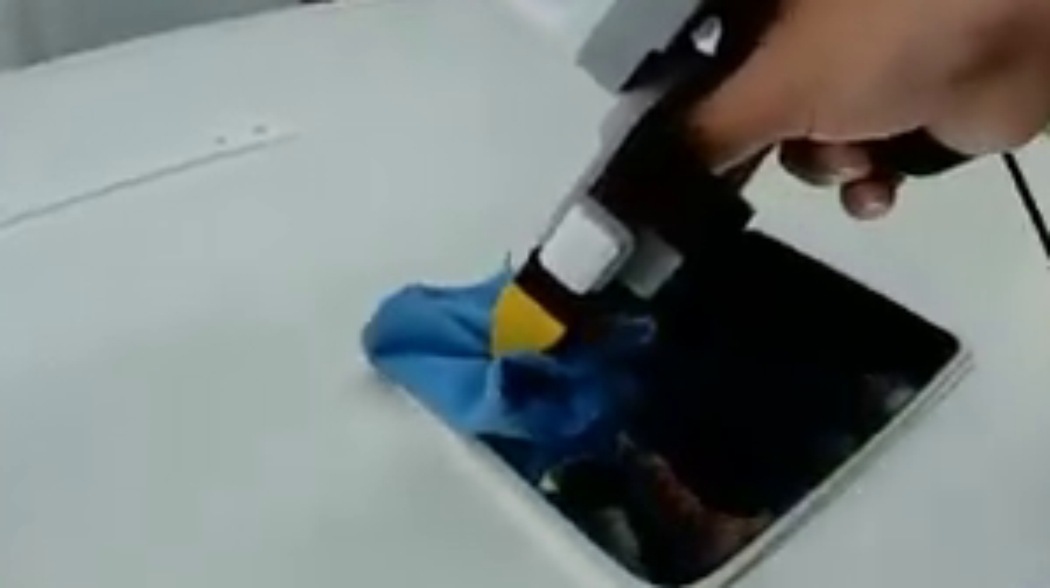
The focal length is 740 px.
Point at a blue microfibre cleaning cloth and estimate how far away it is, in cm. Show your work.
Position in the image: (551, 407)
Edges: (368, 323), (625, 415)
Size in the image = √((625 − 368)² + (415 − 323)²) = 273 px
Physical size ≈ 11.5 cm
Distance = focal length × physical size ÷ size in the image = 740 × 11.5 ÷ 273 = 31.2 cm
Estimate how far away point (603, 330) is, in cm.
29.4
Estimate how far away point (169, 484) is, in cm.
26.5
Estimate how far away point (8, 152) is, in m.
0.60
